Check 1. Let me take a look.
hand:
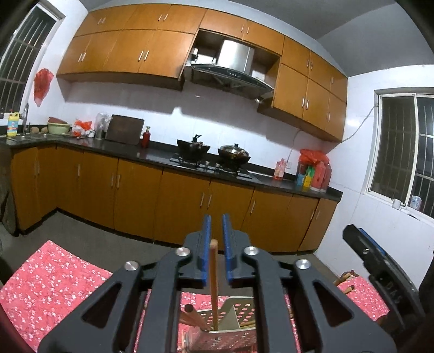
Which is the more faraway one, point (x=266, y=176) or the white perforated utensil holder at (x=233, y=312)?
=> point (x=266, y=176)
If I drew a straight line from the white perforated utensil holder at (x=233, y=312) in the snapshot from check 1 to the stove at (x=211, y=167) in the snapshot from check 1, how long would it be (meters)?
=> 1.25
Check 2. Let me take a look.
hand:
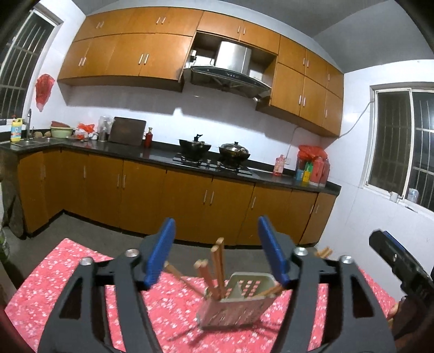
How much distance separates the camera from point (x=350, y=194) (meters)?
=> 1.45
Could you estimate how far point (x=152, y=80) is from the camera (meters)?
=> 1.33
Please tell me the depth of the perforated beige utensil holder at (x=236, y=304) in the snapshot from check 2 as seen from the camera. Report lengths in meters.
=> 0.22
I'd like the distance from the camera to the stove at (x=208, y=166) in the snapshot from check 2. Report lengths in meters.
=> 1.45
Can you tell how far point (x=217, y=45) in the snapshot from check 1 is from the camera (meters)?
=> 1.44
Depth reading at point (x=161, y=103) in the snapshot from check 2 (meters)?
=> 1.67
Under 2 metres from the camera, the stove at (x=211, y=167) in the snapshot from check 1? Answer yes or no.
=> Yes
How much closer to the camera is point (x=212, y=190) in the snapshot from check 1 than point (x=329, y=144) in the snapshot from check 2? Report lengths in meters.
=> 0.59
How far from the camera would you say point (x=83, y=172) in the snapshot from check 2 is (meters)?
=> 1.15
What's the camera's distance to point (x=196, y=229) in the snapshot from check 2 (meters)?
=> 1.44
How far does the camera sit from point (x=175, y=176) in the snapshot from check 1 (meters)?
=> 1.24
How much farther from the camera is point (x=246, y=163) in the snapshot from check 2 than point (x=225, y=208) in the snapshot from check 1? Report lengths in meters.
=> 0.59
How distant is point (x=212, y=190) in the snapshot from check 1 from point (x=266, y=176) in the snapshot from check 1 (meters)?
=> 0.85
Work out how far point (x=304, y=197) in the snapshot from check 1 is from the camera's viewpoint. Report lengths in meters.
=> 1.48
